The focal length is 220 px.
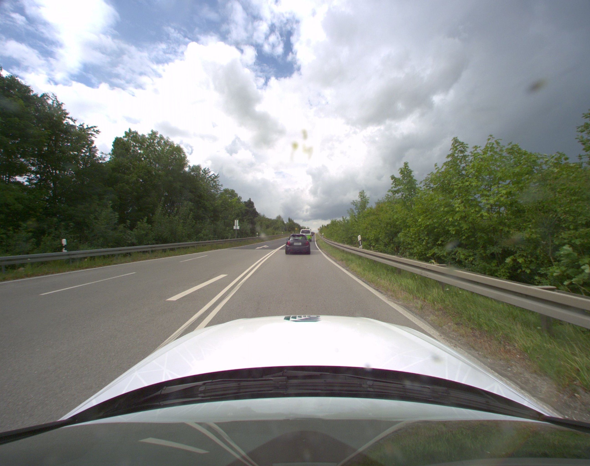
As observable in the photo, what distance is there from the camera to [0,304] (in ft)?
16.8

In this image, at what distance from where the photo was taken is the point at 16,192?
11.4 meters

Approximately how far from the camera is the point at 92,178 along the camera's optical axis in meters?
16.7

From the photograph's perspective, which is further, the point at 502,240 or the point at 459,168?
the point at 459,168

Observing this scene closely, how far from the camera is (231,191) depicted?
47369 mm

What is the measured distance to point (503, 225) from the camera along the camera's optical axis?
20.5ft

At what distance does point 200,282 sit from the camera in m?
6.96

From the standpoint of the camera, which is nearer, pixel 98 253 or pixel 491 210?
pixel 491 210

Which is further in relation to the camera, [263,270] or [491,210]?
[263,270]

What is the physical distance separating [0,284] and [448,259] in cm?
1483

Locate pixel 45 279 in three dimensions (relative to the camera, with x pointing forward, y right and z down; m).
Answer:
(7.96, -9.14, 1.69)

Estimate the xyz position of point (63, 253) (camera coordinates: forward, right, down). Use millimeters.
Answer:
(11516, -12287, 1100)

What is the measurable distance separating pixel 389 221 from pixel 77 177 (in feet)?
82.6

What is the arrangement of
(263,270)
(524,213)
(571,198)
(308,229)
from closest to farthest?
(571,198) → (524,213) → (263,270) → (308,229)

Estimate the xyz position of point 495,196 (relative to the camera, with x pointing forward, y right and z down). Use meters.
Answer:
(5.10, 4.54, -0.81)

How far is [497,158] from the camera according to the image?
5.57 metres

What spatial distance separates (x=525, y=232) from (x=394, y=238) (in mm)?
7164

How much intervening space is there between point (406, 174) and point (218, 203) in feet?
98.0

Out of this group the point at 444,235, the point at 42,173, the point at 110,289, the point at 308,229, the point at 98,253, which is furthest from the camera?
the point at 308,229

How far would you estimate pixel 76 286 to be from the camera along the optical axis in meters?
6.76

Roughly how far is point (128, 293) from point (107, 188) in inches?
633

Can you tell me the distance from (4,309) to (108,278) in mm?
3236

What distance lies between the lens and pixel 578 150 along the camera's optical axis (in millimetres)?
5743
